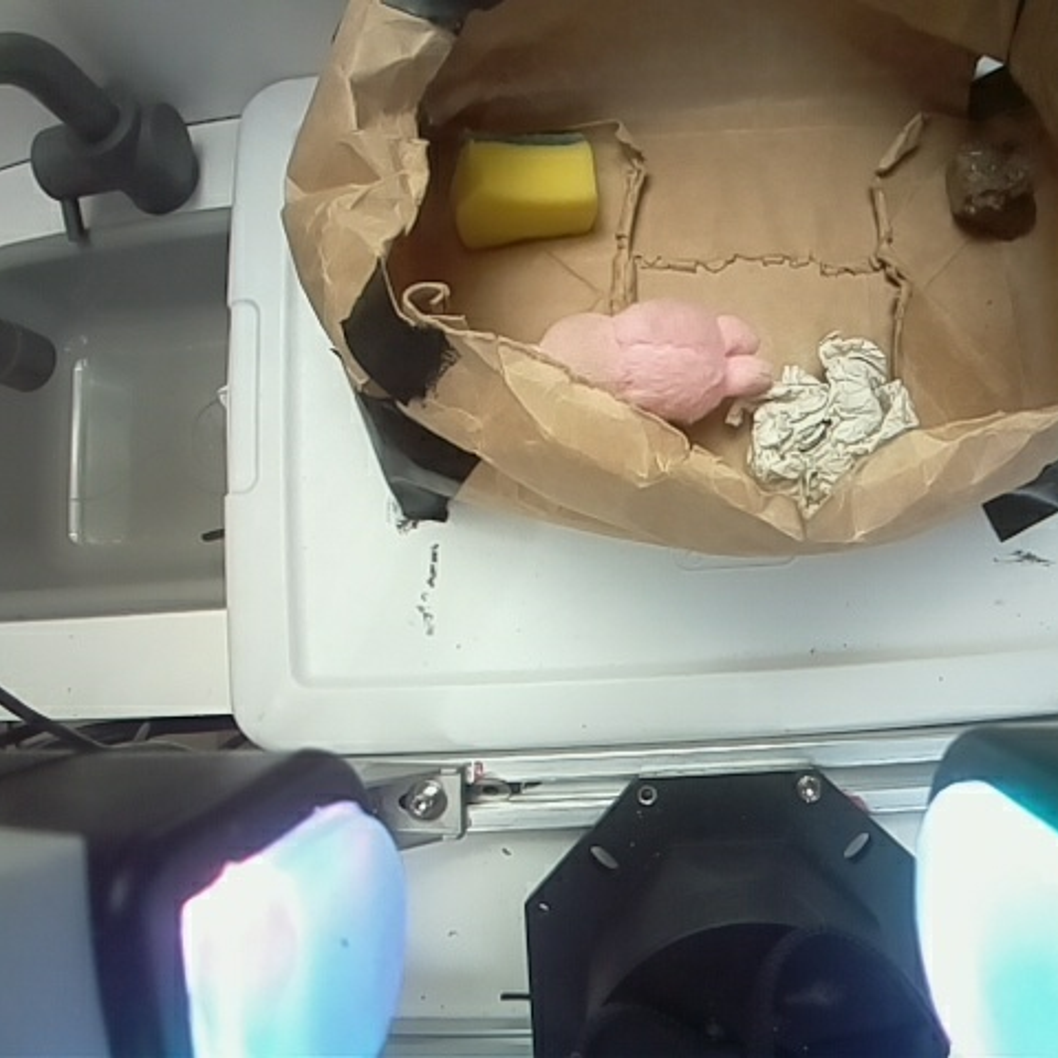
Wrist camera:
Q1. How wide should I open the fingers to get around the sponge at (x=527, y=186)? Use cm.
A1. 3.7 cm.

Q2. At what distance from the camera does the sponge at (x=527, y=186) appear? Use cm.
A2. 27.3 cm.

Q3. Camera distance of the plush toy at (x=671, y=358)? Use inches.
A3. 9.6 in.

